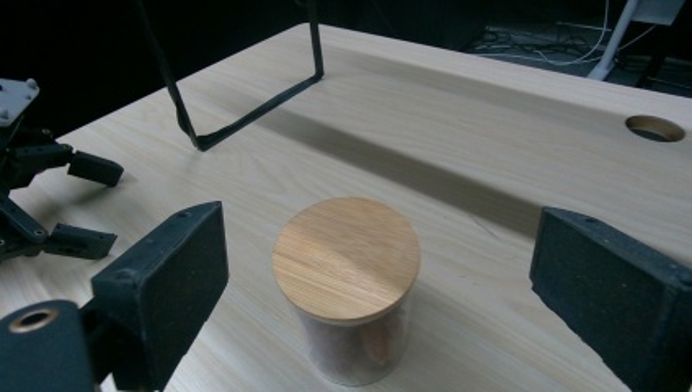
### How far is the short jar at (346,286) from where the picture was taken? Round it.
15 centimeters

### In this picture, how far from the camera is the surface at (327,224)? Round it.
17 centimeters

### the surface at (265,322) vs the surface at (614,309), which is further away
the surface at (265,322)

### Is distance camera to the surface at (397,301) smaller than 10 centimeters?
no

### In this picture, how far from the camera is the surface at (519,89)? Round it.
43 centimeters

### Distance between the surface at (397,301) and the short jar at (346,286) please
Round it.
2 centimeters

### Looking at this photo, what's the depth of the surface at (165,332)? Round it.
6 centimeters

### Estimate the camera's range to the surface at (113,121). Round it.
43 centimeters

